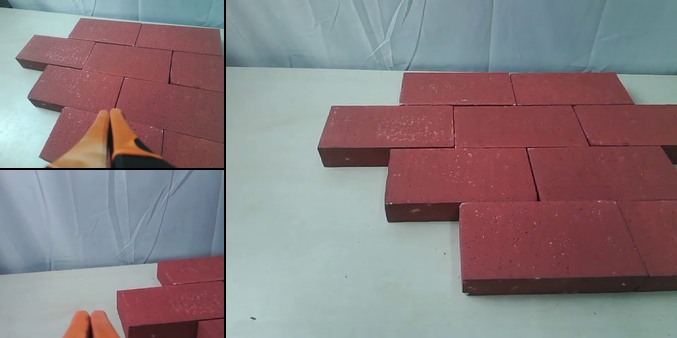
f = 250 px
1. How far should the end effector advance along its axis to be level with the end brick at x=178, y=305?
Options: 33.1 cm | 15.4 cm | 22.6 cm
33.1 cm
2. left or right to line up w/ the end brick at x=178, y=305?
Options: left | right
right
